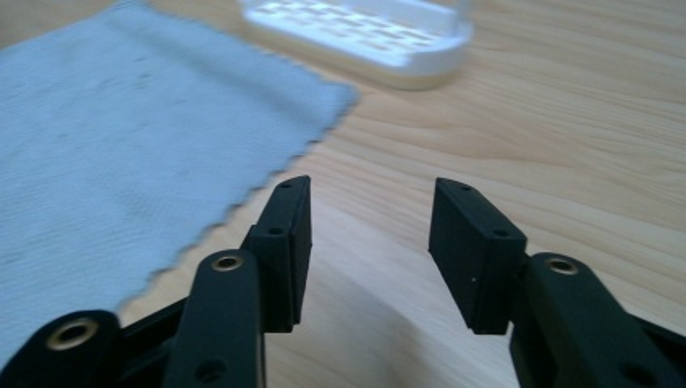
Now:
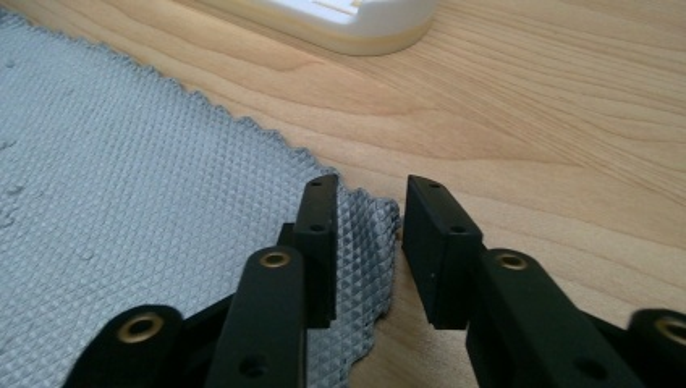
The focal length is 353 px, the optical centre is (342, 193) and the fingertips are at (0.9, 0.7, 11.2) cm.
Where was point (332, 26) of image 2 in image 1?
[388, 68]
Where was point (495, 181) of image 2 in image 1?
[506, 173]
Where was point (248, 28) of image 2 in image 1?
[326, 69]
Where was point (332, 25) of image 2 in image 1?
[388, 67]
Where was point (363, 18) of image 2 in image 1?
[411, 63]
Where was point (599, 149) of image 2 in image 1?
[585, 157]
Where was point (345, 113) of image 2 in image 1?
[394, 125]
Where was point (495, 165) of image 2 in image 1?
[506, 163]
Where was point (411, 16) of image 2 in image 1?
[445, 64]
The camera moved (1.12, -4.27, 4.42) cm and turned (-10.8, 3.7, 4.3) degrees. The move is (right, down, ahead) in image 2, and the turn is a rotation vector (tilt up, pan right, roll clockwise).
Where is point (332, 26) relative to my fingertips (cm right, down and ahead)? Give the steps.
Same point in image 1: (388, 68)
Lens distortion: small
Without the rotation = (388, 68) rotated by (10.8, -3.7, -4.3) degrees = (355, -15)
Disparity in y = -15 − 26 = -41 px
Pixels from centre = -15 − 193 = -208 px
Depth = (focal length × move down − pixels from centre × move ahead) ÷ disparity = (353 × (-4.27) − (-208) × 4.42) ÷ (-41) = (-1507.31 − (-919.36)) ÷ (-41) = -587.95 ÷ (-41) = 14.3 cm
Right of the camera = (x − centre x) × depth ÷ focal length = (332 − 342) × 14.3 ÷ 353 = -0.4 cm
Down from the camera = (y − centre y) × depth ÷ focal length = (26 − 193) × 14.3 ÷ 353 = -6.8 cm
Offset = (right, down, depth) − fingertips = (-0.4, -6.8, 14.3) − (0.9, 0.7, 11.2) = (-1.3, -7.5, 3.1) cm
Between the fingers? no
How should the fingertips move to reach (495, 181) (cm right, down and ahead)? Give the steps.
Same point in image 1: (506, 173)
Lens distortion: small
Without the rotation = (506, 173) rotated by (10.8, -3.7, -4.3) degrees = (479, 95)
Disparity in y = 95 − 181 = -86 px
Pixels from centre = 95 − 193 = -98 px
Depth = (focal length × move down − pixels from centre × move ahead) ÷ disparity = (353 × (-4.27) − (-98) × 4.42) ÷ (-86) = (-1507.31 − (-433.16)) ÷ (-86) = -1074.15 ÷ (-86) = 12.5 cm
Right of the camera = (x − centre x) × depth ÷ focal length = (495 − 342) × 12.5 ÷ 353 = 5.4 cm
Down from the camera = (y − centre y) × depth ÷ focal length = (181 − 193) × 12.5 ÷ 353 = -0.4 cm
Offset = (right, down, depth) − fingertips = (5.4, -0.4, 12.5) − (0.9, 0.7, 11.2) = (4.5, -1.1, 1.3) cm
Between the fingers? no
